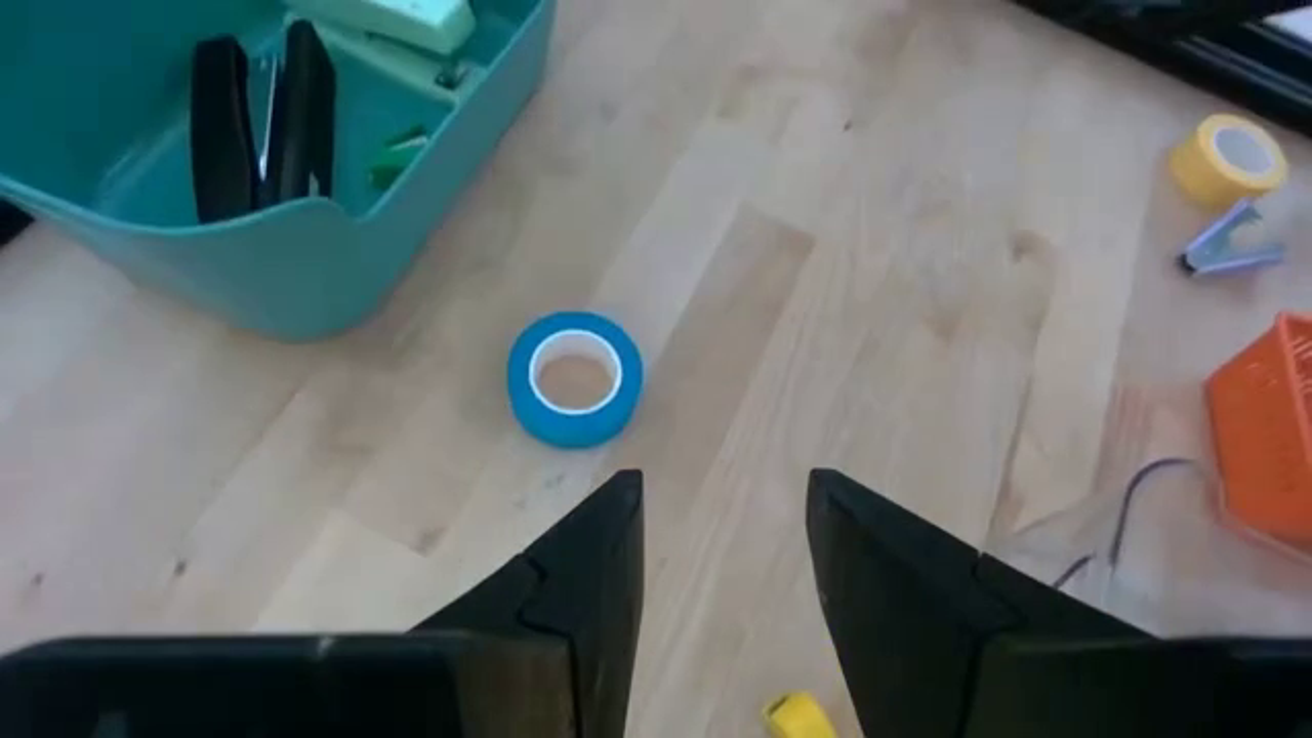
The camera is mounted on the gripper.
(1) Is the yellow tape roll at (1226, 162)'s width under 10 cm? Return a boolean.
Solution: True
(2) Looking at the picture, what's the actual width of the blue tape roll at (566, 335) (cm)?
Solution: 6.2
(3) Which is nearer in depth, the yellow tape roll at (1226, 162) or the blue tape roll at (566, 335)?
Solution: blue tape roll
